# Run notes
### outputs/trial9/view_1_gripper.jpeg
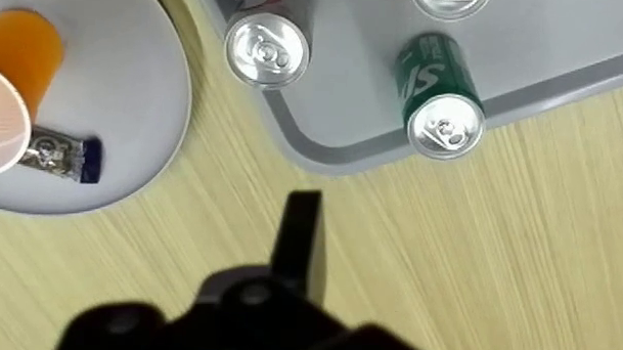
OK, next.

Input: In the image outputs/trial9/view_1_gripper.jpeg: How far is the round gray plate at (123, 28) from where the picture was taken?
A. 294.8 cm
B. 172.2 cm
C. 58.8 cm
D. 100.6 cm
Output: C
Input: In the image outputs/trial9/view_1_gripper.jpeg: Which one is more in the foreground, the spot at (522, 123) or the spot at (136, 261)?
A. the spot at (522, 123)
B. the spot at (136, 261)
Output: A
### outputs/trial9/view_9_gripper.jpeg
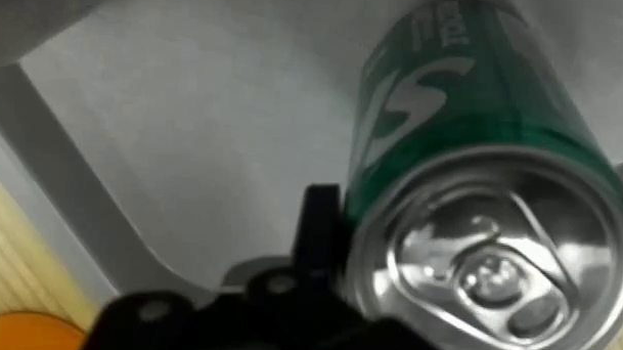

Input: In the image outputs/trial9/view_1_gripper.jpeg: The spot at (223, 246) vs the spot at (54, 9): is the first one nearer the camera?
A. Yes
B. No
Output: B
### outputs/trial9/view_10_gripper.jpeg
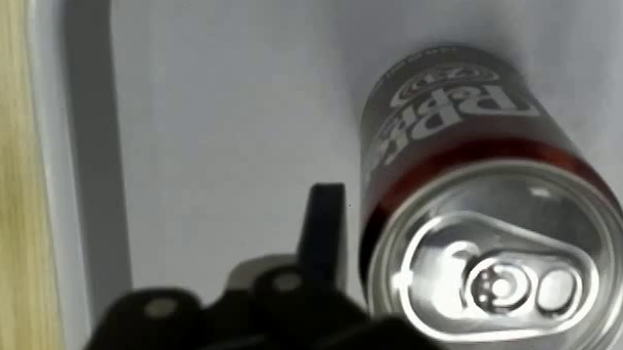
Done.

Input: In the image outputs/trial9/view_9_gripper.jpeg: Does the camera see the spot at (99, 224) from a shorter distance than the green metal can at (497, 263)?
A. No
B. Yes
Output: A
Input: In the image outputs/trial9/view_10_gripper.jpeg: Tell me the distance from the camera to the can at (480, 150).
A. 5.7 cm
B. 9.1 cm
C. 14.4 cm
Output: C
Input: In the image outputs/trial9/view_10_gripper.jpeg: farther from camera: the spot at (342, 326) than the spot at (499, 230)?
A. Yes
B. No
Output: B
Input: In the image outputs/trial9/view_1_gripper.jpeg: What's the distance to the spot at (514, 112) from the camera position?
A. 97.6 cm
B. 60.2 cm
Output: B
